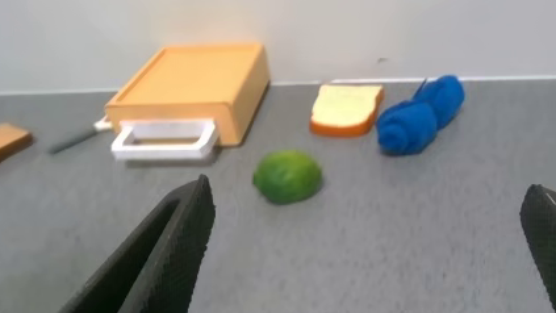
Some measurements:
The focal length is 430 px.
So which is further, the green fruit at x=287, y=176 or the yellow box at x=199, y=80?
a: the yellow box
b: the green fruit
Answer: a
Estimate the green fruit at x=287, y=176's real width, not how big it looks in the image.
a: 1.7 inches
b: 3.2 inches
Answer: b
